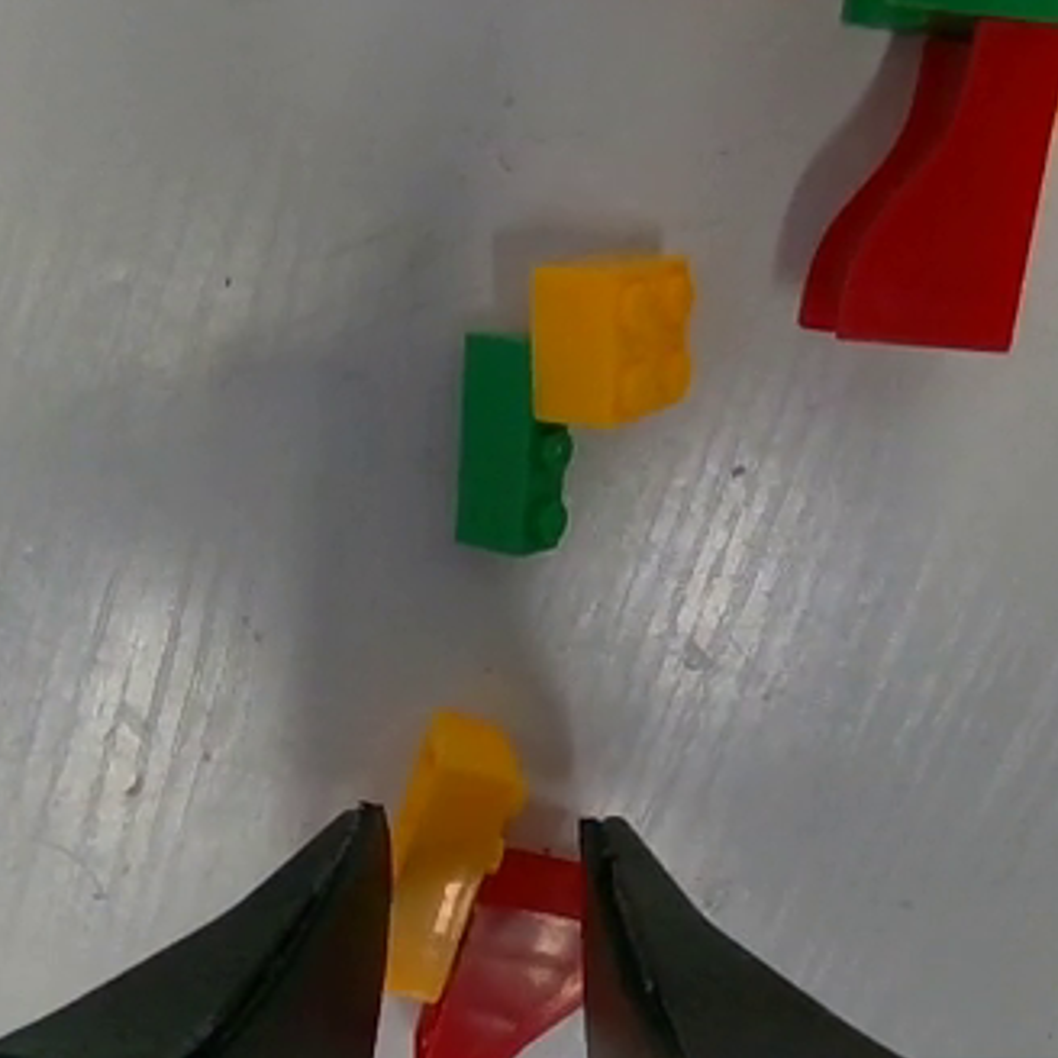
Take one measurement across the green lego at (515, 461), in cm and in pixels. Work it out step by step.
True span ≈ 2.3 cm
Edges: (511, 553), (521, 341)
Apparent span = sqrt((521 - 511)^2 + (553 - 341)^2) = 212 px
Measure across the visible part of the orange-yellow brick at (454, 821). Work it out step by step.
True span ≈ 3.5 cm
Edges: (391, 991), (491, 725)
Apparent span = sqrt((491 - 391)^2 + (991 - 725)^2) = 284 px
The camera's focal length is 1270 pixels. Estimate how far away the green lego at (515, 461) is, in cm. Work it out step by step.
Distance from the camera = focal length * true span / apparent span = 1270 * 2.3 / 212 = 13.8 cm
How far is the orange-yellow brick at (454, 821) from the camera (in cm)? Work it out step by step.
Distance from the camera = focal length * true span / apparent span = 1270 * 3.5 / 284 = 15.7 cm
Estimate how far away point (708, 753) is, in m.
0.164
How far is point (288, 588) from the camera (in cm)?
15.2
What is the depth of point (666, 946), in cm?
10.1
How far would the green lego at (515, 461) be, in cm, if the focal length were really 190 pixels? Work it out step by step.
Distance from the camera = focal length * true span / apparent span = 190 * 2.3 / 212 = 2.1 cm
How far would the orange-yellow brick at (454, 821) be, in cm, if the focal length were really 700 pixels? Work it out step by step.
Distance from the camera = focal length * true span / apparent span = 700 * 3.5 / 284 = 8.6 cm
